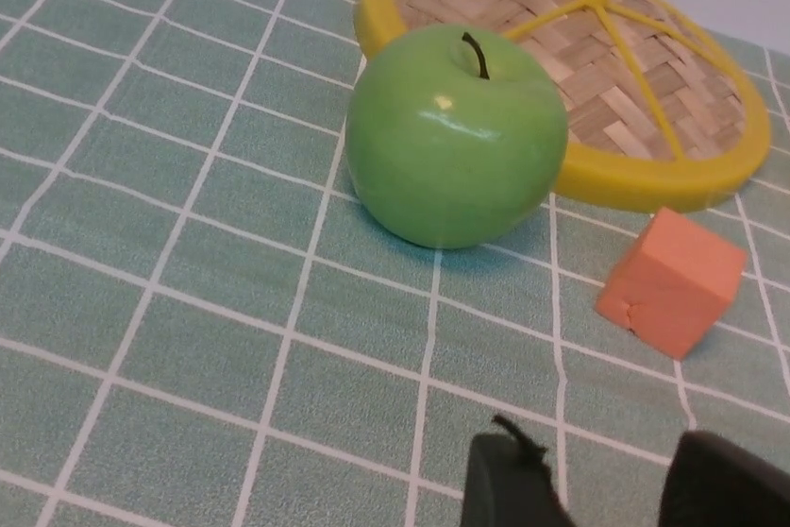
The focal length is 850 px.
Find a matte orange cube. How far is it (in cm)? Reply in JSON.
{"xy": [667, 294], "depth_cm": 30.9}
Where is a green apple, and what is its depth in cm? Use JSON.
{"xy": [458, 119], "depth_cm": 28.3}
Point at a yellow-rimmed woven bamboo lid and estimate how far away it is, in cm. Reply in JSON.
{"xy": [660, 95], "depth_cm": 40.5}
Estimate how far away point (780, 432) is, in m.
0.31
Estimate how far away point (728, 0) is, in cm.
52.6
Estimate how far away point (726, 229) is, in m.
0.39
